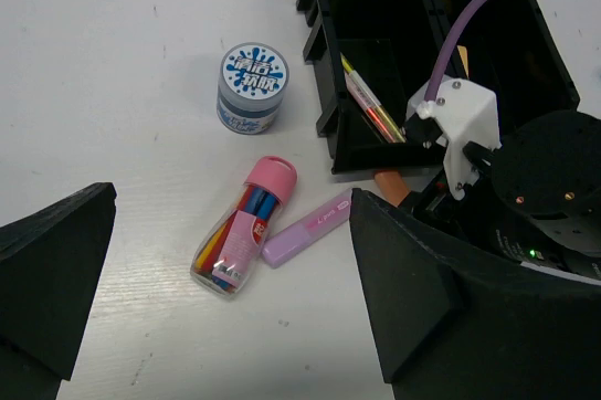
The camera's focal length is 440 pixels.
Operator: Should the TCP slide left or right to align with the purple marker?
Robot: right
Operator: How far ahead along the tool axis is the purple marker from the TCP, in cm?
Robot: 12.8cm
